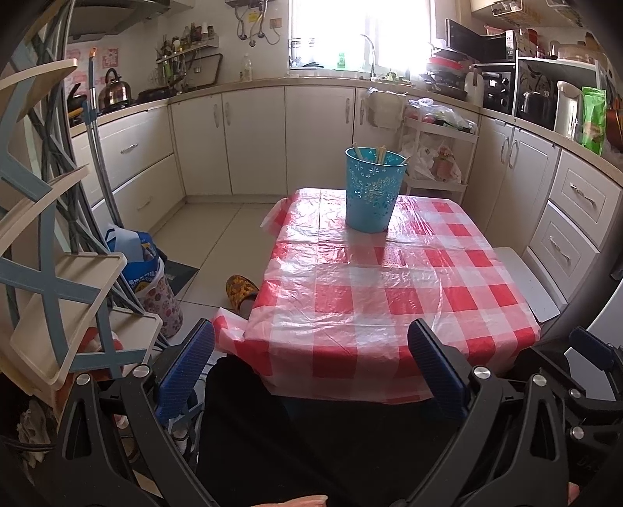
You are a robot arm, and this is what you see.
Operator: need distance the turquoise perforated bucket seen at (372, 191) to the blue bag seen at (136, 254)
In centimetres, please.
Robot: The distance of the turquoise perforated bucket seen at (372, 191) from the blue bag seen at (136, 254) is about 68.0cm.
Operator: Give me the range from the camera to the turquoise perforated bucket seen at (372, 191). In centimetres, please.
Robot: The distance from the camera to the turquoise perforated bucket seen at (372, 191) is 43.7cm.
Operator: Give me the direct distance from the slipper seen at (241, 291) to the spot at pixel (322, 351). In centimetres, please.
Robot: The distance separating the slipper seen at (241, 291) and the spot at pixel (322, 351) is roughly 64.1cm.
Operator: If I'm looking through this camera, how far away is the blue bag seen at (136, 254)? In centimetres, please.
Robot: The blue bag seen at (136, 254) sits 59.4cm from the camera.
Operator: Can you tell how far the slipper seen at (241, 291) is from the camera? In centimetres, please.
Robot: From where the picture was taken, the slipper seen at (241, 291) is about 86.1cm away.
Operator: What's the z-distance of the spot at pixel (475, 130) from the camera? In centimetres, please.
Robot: The estimated depth of the spot at pixel (475, 130) from the camera is 84.7cm.
